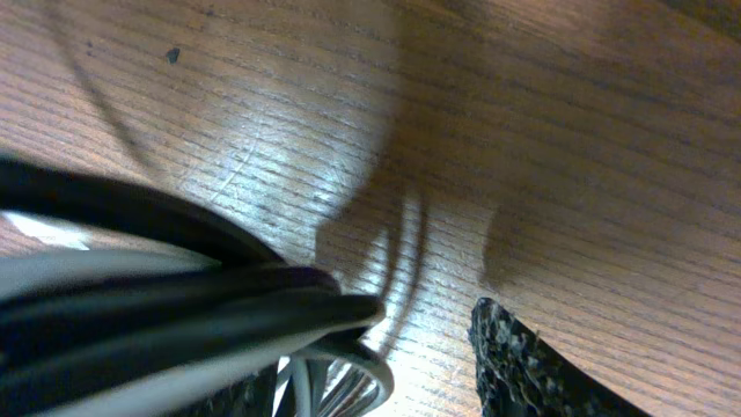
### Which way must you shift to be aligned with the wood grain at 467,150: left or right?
That's right.

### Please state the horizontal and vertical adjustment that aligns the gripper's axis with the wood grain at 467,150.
Move the gripper 2.6 cm right and 4.4 cm up.

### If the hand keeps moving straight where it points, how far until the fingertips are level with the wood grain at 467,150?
2.3 cm or so.

